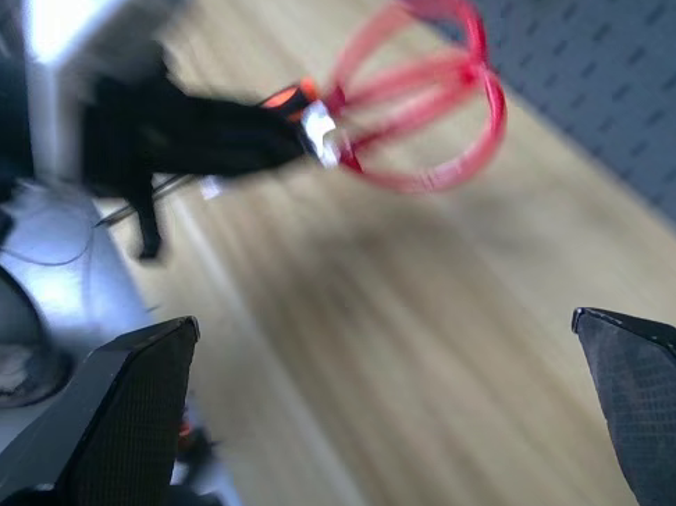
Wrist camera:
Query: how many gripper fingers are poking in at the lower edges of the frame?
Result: two
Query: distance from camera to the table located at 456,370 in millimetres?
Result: 292
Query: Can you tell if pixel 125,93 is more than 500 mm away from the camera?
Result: Nope
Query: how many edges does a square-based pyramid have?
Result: 8 edges
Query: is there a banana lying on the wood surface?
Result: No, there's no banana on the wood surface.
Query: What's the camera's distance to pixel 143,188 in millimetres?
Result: 237
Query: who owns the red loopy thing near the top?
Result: Can't tell who owns it from a photo.
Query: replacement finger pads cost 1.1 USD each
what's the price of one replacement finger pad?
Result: 1.1 USD
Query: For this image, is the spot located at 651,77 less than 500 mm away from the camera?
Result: Yep
